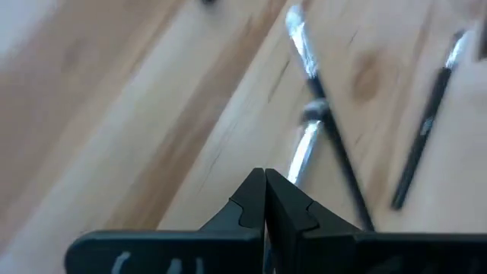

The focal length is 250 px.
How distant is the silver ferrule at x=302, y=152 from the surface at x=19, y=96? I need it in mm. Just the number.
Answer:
126
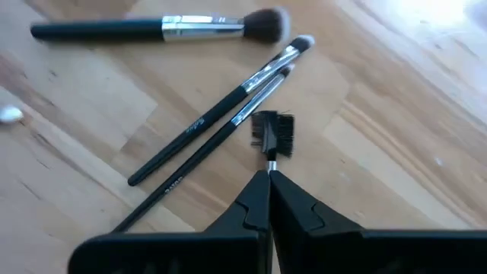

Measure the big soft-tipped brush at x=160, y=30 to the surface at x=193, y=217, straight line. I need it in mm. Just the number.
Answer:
106
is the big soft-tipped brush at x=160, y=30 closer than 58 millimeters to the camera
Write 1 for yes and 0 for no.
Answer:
0
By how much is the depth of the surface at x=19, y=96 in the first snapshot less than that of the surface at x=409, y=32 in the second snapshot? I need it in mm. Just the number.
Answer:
68
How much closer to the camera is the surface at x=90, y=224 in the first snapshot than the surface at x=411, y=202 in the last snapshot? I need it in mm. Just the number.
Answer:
55
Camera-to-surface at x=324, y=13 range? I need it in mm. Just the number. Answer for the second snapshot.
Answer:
161
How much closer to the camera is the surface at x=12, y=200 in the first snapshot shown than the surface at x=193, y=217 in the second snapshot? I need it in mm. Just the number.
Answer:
44
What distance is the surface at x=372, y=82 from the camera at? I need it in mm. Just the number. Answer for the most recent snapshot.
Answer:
159
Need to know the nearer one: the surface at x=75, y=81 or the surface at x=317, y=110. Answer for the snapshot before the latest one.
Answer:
surface at x=75, y=81
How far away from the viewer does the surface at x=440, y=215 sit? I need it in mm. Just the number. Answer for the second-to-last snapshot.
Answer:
144
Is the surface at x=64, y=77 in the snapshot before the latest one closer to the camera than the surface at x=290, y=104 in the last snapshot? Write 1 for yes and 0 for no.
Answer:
1
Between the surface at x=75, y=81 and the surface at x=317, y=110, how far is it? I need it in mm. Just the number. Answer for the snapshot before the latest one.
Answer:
116
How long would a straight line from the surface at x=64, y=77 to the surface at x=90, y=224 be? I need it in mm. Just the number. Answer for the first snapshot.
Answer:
63
